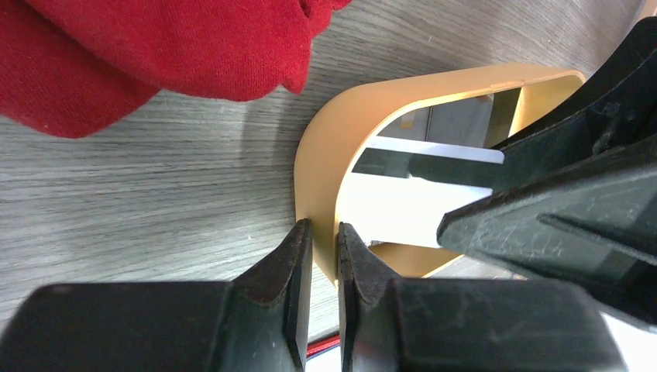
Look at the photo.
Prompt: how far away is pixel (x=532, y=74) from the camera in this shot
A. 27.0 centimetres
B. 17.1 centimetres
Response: B.

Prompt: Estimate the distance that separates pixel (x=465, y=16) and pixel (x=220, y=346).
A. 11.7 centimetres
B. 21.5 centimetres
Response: B.

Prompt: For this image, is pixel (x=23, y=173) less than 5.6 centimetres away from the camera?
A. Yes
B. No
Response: B.

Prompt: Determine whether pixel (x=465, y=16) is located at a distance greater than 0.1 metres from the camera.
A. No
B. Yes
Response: B.

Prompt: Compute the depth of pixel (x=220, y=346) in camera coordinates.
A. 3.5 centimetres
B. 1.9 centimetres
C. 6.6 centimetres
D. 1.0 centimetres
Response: A.

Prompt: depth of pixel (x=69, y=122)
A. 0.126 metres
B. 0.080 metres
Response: B.

